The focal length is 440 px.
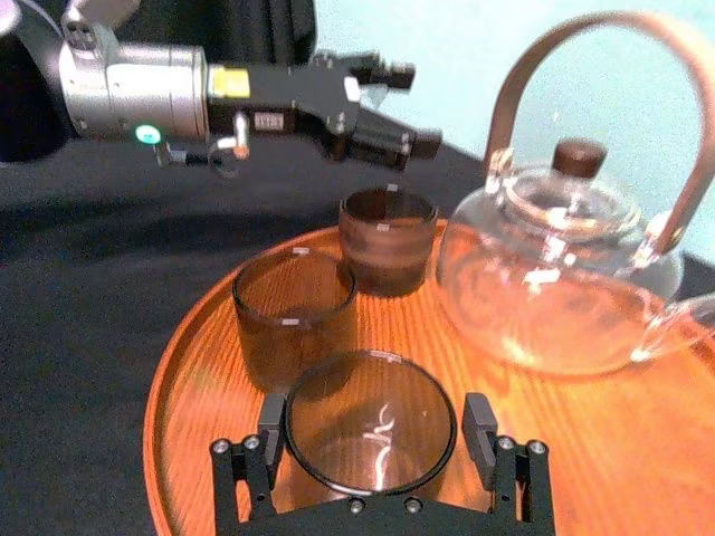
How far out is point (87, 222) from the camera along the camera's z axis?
41.7cm

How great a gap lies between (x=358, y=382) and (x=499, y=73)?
478 millimetres

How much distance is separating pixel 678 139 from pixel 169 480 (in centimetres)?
46.6

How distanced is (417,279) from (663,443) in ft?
0.568

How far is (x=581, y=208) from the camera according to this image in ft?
0.798

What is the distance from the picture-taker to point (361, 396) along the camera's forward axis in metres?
0.194

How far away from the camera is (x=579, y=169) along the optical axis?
0.244m

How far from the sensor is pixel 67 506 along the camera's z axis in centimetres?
19.8

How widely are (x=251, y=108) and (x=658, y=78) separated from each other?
357mm

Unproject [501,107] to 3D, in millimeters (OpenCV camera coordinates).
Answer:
(90, -106, 279)

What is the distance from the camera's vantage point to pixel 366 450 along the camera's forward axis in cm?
19.1

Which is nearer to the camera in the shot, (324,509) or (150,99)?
(324,509)

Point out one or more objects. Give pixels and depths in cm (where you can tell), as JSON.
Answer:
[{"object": "round smoky glass", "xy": [371, 446]}, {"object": "grained wooden tray", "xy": [626, 446], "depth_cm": 22.6}]

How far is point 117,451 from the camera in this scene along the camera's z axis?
22.1 centimetres

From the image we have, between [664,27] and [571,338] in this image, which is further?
[571,338]

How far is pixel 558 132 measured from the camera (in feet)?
1.590

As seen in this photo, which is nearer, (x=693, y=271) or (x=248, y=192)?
(x=693, y=271)

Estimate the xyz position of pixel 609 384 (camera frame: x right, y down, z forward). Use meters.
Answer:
(0.149, 0.066, 0.260)
